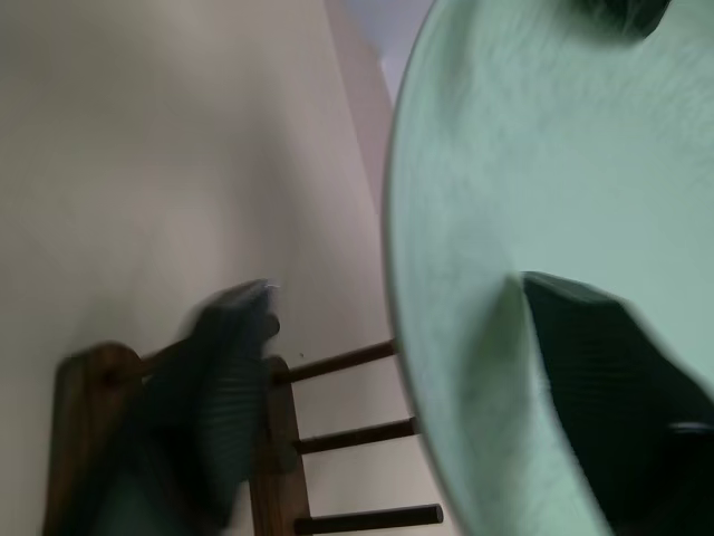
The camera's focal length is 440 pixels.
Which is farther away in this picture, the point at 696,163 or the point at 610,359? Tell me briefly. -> I think the point at 696,163.
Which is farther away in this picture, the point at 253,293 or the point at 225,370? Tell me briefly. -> I think the point at 253,293.
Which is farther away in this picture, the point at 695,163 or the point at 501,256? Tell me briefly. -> I think the point at 695,163.
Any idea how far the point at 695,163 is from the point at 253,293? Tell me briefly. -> About 0.154m.
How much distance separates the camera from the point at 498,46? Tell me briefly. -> 0.109m or so.
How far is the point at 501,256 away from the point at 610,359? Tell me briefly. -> Around 0.038m, point to point.
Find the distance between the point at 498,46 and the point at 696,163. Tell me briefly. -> Around 0.092m.
